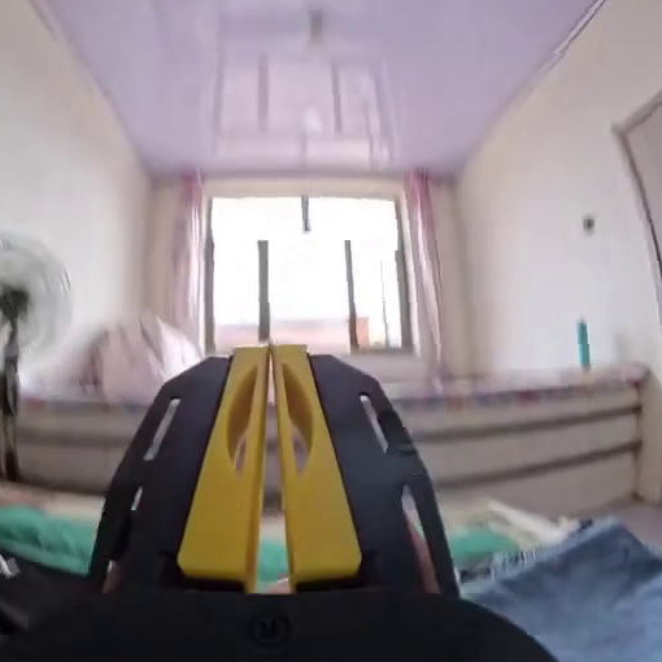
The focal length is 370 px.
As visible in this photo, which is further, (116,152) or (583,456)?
(116,152)

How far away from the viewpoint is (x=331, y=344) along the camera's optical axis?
4.011 m

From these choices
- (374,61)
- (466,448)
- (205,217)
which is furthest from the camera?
(205,217)

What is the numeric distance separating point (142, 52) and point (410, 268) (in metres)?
3.565

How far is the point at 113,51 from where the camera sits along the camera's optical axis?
224.2 centimetres

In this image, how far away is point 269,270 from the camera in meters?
4.174

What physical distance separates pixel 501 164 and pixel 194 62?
3.189 metres

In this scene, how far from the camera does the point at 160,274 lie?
3.778 meters

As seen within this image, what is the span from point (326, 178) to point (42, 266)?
3.720 metres

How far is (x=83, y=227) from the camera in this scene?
2.555 meters

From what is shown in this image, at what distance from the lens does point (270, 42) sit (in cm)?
250.5

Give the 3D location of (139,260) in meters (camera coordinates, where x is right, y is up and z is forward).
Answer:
(-2.083, 0.807, 3.626)

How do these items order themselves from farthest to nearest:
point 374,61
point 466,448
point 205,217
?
point 205,217
point 374,61
point 466,448

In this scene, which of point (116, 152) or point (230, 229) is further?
point (230, 229)

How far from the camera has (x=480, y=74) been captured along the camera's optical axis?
9.436 feet

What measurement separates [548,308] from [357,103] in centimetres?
265.9

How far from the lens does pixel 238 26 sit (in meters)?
2.304

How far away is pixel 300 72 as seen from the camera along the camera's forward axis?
2.863m

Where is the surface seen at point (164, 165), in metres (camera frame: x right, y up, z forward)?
(-1.919, 1.996, 3.803)

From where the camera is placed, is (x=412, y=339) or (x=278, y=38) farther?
(x=412, y=339)

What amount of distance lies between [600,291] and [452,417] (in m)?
1.799

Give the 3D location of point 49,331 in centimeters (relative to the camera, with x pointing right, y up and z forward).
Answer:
(-126.7, 1.4, 134.7)

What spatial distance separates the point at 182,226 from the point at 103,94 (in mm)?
1677
